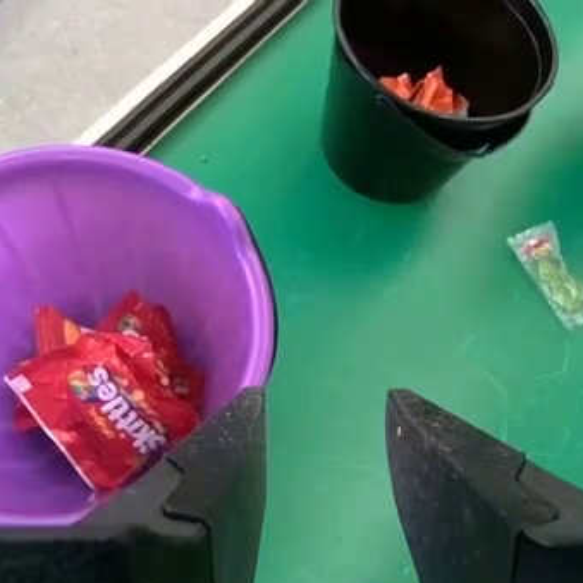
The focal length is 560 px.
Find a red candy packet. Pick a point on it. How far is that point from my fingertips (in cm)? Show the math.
Where the fingertips would meet: at (330, 413), depth: about 11.0 cm
Red candy packet: at (110, 415), depth: about 28.4 cm
Ahead = object depth - fingertip depth = 28.4 - 11.0 = 17.4 cm
Right of the fingertips: about -9.6 cm
Down from the fingertips: about 3.2 cm
Straight-line distance = sqrt(ahead^2 + right^2 + down^2) = sqrt(17.4^2 + (-9.6)^2 + 3.2^2) = 20.1 cm
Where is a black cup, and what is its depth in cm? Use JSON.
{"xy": [398, 147], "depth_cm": 35.2}
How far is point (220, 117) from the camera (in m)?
0.43
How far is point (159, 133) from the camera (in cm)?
41.9
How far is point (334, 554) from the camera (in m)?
0.33
